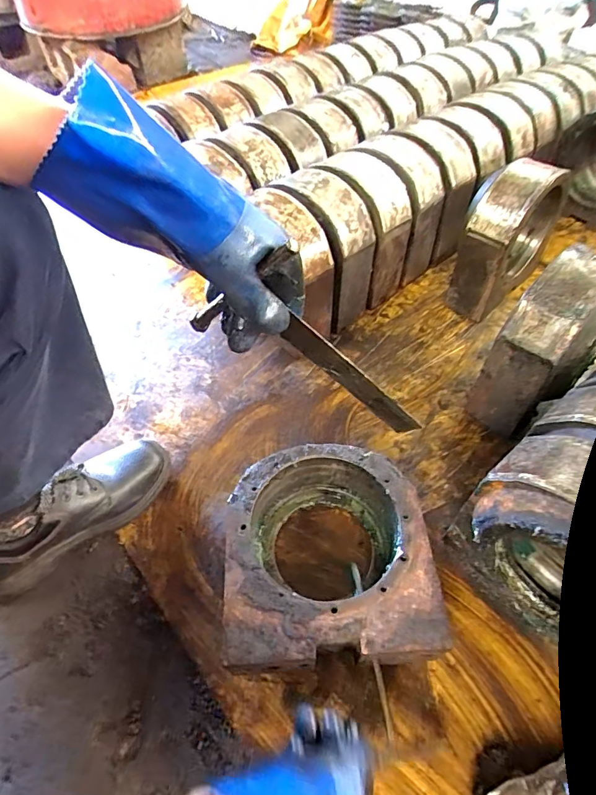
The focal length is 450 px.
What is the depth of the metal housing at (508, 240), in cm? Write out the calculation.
Edges: (539, 162), (464, 318)
Real size: about 31.6 cm
Apparent size = sqrt((539 - 464)^2 + (318 - 162)^2) = 173 px
Distance from the camera = focal length * real size / apparent size = 450 * 31.6 / 173 = 82.2 cm
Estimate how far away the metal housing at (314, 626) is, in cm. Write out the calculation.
Edges: (223, 575), (438, 575)
Real size: about 25.9 cm
Apparent size = 438 - 223 = 215 px
Distance from the camera = focal length * real size / apparent size = 450 * 25.9 / 215 = 54.2 cm
